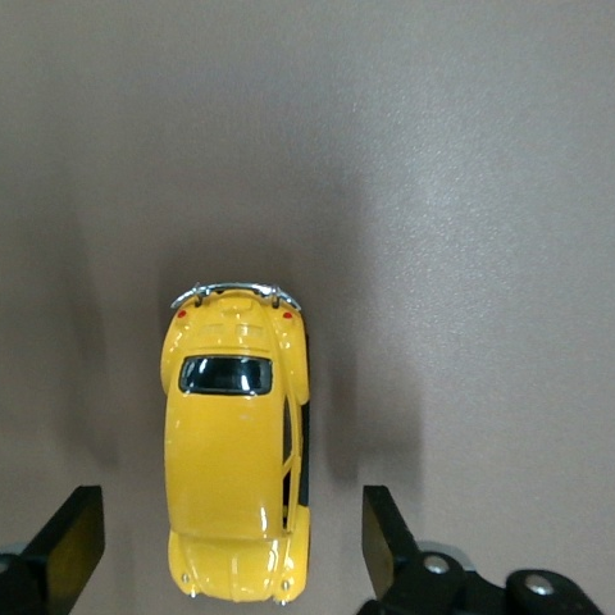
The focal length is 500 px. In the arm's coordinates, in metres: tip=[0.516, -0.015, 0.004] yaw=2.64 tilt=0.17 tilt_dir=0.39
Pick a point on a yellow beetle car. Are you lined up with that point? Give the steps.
Yellow beetle car: at (233, 461)
Where the gripper would land: (232, 500)
Offset right in the image: about 0.004 m
Offset up in the image: about 0.025 m
Image right, in the arm's axes = (cos(yaw), sin(yaw)) = (cos(2.64), sin(2.64)) = (-0.877, 0.481)
Image up, in the arm's axes = (-sin(yaw), cos(yaw)) = (-0.481, -0.877)
Move = offset right * image right + offset up * image up = 0.004 * (-0.877, 0.481) + 0.025 * (-0.481, -0.877) = (-0.016, -0.020) m
Target = tip + move = (0.516, -0.015) + (-0.016, -0.020) = (0.500, -0.035) m
Length of the move = sqrt((-0.016)^2 + (-0.020)^2) = 0.026 m
Lined up (within 0.02 m)? 0.026 >= 0.02, so no
